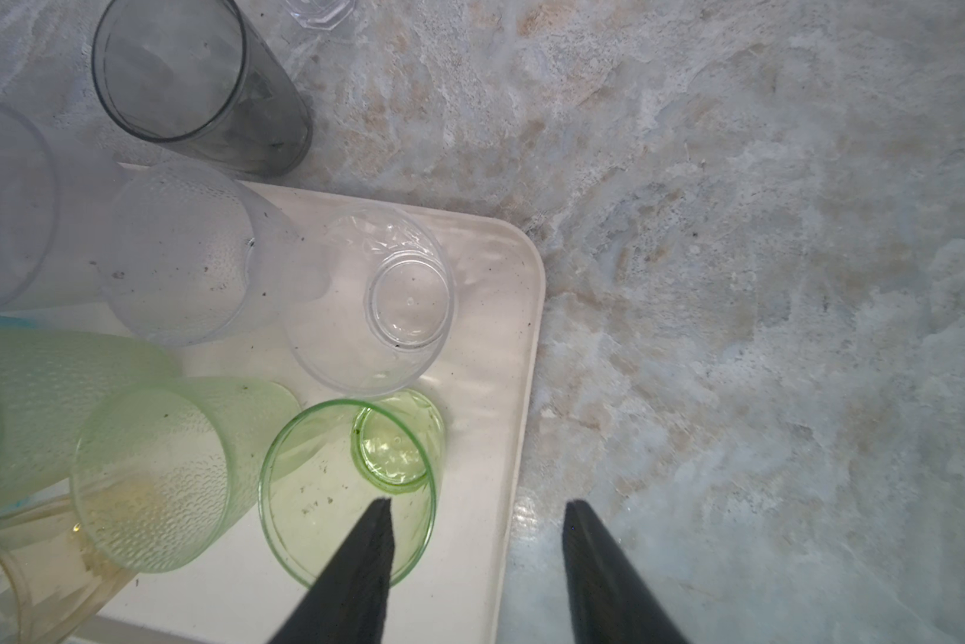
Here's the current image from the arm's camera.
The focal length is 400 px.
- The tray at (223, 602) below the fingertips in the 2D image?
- Yes.
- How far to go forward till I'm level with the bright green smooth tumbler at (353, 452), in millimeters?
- For the fingertips to be even with the bright green smooth tumbler at (353, 452), the arm must advance 109 millimeters.
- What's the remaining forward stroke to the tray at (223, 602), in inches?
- Counting only the direction the gripper points, the tray at (223, 602) is ahead of the jaw tips by 3.1 inches.
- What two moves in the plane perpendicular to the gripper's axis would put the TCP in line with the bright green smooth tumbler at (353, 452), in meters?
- The in-plane displacement from the gripper axis to the bright green smooth tumbler at (353, 452) amounts to 0.071 meters to the left and 0.094 meters down.
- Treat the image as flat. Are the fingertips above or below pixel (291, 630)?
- The fingertips appear above pixel (291, 630) in the image.
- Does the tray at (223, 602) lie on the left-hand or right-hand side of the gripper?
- In the photo, the tray at (223, 602) is found to the left of the gripper.
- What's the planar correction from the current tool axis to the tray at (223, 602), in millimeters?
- To line the gripper up with the tray at (223, 602) in its own frame, it should move 154 millimeters to the left and 180 millimeters down.
